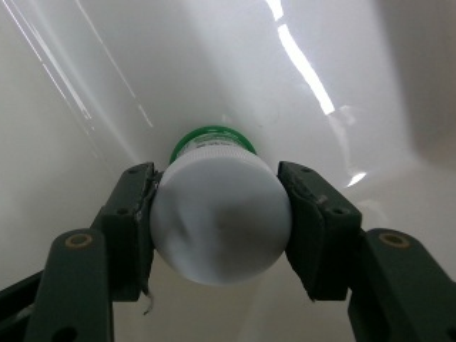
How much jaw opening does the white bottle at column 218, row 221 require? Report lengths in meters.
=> 0.040 m
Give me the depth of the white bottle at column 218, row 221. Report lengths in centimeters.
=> 8.4 cm
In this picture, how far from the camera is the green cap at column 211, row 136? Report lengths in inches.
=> 5.1 in
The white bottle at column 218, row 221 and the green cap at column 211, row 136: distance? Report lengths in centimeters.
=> 5.3 cm
